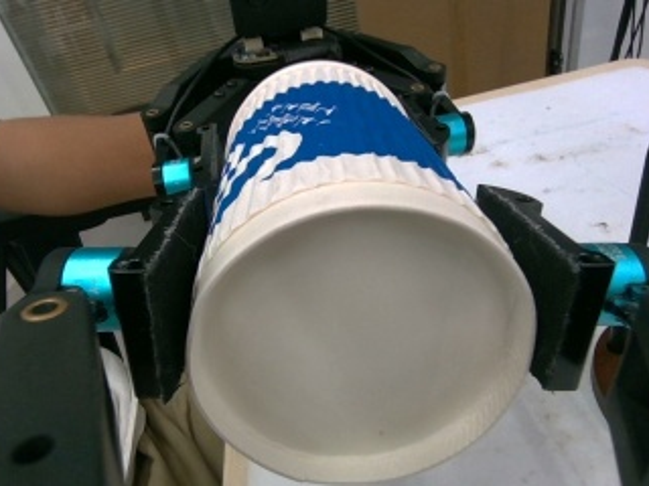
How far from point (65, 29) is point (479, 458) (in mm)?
2342

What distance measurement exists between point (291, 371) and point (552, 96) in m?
0.58

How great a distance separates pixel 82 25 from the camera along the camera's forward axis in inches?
75.19

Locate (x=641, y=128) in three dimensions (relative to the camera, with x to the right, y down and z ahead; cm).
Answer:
(30.2, -10.9, 43.0)

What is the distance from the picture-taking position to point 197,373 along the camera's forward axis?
0.08 metres

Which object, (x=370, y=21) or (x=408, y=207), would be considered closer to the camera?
(x=408, y=207)

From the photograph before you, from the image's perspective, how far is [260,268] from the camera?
68 millimetres

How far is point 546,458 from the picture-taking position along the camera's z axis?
0.19 m

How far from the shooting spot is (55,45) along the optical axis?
192.6 centimetres

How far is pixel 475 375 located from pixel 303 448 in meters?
0.04

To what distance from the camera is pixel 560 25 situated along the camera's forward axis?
187.3cm

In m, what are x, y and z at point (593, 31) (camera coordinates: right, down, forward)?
(1.064, -0.841, 1.779)

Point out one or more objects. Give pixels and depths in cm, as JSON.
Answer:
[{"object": "cup", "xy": [353, 335], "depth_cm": 7.6}]

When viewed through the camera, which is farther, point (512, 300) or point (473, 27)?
point (473, 27)

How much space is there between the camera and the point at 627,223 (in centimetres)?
31.5

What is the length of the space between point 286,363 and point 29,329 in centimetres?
4.0

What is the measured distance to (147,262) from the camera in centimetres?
7.4

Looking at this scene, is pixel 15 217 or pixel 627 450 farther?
pixel 15 217
